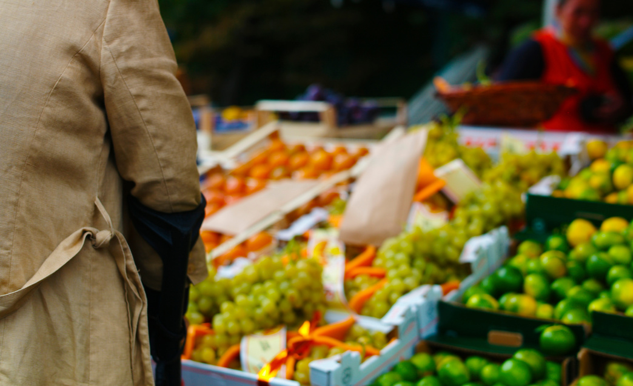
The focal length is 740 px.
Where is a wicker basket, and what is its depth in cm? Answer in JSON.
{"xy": [505, 102], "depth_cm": 227.9}
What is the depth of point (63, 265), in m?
1.115
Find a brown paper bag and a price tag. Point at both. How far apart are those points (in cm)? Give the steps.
Brown paper bag: at (384, 191), depth ≈ 174.8 cm
Price tag: at (330, 265), depth ≈ 162.9 cm
Offset across the image ≈ 20.5 cm
Depth offset = 174.8 - 162.9 = 11.9 cm
Distance = √(offset across the image² + depth offset²) = √(20.5² + 11.9²) = 23.7 cm
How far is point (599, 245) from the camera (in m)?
1.524
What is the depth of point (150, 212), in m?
1.168
